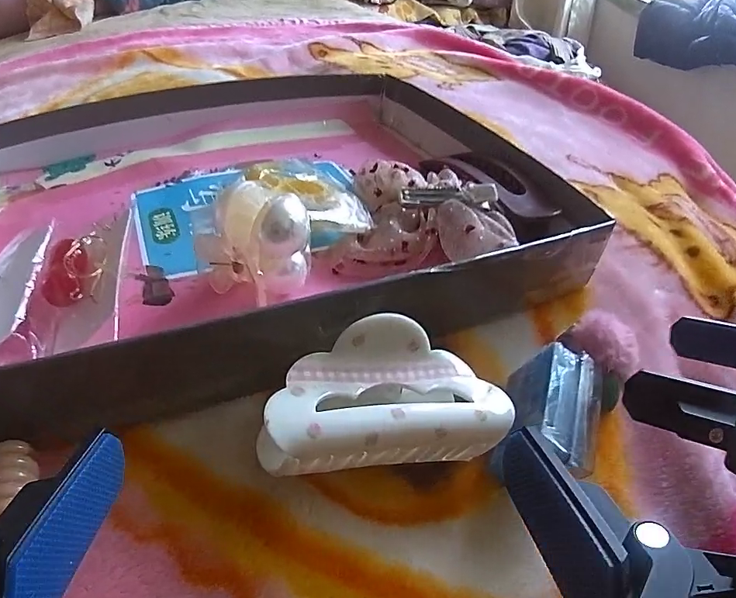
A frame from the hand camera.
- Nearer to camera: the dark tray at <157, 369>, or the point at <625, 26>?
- The closer one is the dark tray at <157, 369>.
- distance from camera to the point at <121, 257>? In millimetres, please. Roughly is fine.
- It's 158 mm away.
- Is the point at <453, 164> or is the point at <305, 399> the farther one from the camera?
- It would be the point at <453, 164>.
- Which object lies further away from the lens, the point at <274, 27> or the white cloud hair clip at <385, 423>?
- The point at <274, 27>.
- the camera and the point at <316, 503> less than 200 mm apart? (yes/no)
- yes
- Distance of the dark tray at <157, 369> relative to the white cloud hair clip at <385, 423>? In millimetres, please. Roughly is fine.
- Somewhere around 65 mm.
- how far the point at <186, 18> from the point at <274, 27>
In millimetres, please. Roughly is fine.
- Best guess: 276 mm.
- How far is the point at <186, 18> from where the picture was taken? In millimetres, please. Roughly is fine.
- It's roughly 772 mm from the lens.
